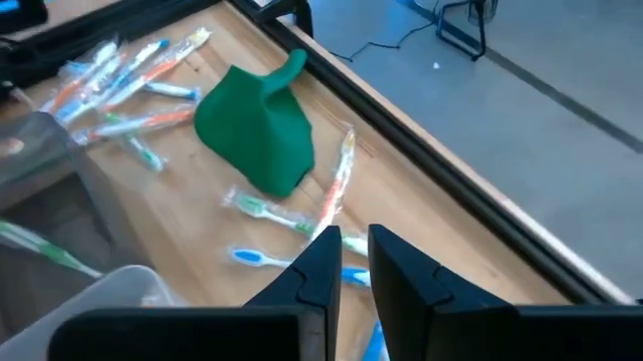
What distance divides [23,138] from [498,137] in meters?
1.558

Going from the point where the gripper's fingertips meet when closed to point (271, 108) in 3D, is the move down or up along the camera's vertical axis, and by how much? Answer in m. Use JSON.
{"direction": "up", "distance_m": 0.091}

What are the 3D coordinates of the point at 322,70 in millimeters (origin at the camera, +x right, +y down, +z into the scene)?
(-8, -139, 410)

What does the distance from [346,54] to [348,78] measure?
4.713ft

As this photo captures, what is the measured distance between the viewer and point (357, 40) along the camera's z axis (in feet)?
5.843

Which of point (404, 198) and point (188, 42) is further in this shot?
point (188, 42)

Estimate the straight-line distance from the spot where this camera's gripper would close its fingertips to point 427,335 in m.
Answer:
0.052

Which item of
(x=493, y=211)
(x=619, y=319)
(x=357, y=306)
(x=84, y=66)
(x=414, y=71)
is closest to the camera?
(x=619, y=319)

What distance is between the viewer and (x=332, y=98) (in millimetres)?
403

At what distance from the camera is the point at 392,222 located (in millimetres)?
321

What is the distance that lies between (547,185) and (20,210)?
5.152ft

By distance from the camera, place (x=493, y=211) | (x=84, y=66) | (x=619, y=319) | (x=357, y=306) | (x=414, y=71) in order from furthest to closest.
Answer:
(x=414, y=71) → (x=84, y=66) → (x=493, y=211) → (x=357, y=306) → (x=619, y=319)

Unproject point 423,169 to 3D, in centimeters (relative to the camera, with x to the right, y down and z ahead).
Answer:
(10.1, -1.1, 34.7)

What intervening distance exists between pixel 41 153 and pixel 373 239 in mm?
384

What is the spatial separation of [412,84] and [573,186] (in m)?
0.822

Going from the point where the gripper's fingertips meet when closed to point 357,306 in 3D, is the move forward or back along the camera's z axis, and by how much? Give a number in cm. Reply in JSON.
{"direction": "forward", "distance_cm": 17.3}

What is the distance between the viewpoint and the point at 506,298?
0.284 m

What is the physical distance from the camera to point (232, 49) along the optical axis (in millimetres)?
450

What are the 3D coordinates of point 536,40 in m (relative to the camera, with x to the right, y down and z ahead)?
(1.142, -0.772, 1.774)

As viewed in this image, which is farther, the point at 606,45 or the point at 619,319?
the point at 606,45

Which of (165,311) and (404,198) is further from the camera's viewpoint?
(404,198)

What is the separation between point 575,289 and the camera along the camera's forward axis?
27.7 centimetres

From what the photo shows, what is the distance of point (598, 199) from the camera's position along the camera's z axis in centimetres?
129.4

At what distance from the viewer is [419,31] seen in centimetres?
181.4

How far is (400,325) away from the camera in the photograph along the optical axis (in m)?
0.073

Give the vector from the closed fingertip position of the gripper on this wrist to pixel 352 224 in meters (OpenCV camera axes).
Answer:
(0.013, 0.024, 0.210)

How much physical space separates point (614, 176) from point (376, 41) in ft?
4.164
